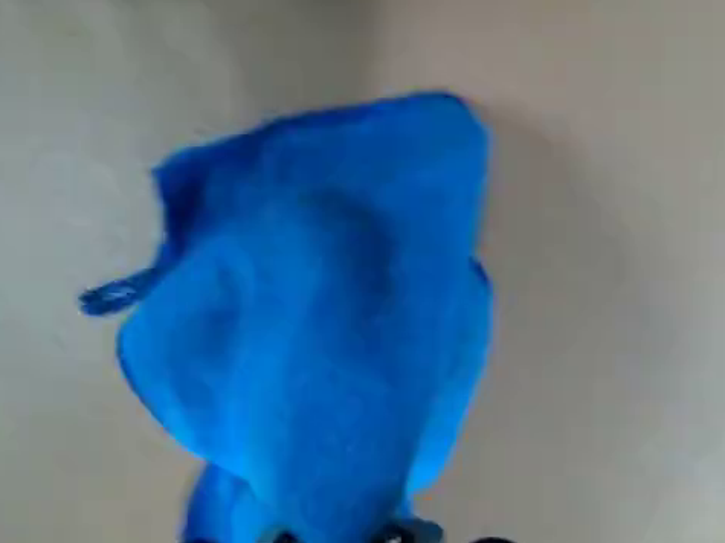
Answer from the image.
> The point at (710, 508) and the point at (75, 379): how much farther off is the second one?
approximately 5.9 cm
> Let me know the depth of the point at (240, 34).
approximately 19.6 cm
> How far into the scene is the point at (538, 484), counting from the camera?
approximately 19.0 cm
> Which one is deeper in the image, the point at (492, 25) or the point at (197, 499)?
the point at (197, 499)
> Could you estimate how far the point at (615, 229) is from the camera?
approximately 17.2 cm
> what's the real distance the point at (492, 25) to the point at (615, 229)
approximately 7.1 cm
